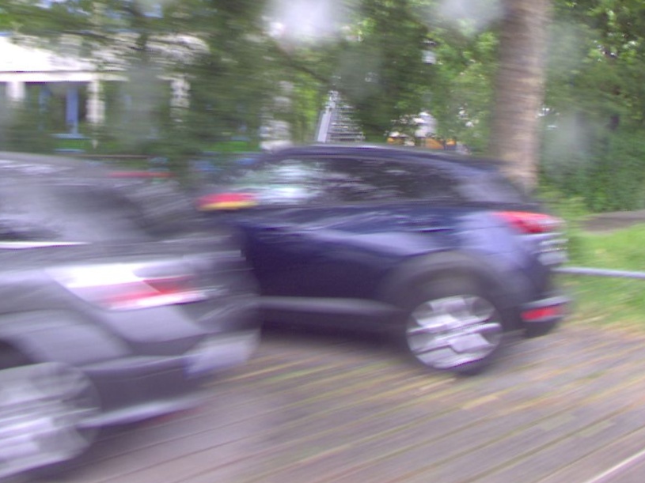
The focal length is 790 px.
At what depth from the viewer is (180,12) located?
10.8 meters

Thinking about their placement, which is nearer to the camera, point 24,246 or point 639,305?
point 24,246

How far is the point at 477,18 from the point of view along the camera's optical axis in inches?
533

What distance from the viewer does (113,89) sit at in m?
11.0

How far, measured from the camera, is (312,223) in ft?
18.8

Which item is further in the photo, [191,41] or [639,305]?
[191,41]

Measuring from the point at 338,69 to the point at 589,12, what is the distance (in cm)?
1139

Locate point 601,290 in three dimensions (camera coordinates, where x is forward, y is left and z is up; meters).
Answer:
(8.88, -2.89, -0.47)

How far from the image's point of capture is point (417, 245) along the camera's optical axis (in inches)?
218

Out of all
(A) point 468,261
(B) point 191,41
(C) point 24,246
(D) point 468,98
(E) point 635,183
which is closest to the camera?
(C) point 24,246

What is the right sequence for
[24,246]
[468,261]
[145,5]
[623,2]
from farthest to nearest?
[623,2] > [145,5] > [468,261] > [24,246]

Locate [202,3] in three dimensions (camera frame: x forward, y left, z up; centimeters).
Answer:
(1114, 174, 335)

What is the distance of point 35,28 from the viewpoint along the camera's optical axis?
10.9 m

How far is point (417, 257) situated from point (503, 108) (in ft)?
17.7

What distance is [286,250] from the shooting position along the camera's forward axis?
5673 millimetres

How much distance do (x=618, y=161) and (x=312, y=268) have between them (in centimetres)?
1765

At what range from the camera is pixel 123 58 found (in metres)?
11.0

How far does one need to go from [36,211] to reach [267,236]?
2.42 m

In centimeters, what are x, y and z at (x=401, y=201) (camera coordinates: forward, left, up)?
(563, -54, 28)

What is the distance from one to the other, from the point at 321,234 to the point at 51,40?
689cm

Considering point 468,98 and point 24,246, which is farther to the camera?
point 468,98

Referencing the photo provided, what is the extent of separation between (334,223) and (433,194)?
2.32 ft

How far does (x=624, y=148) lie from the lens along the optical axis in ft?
71.3
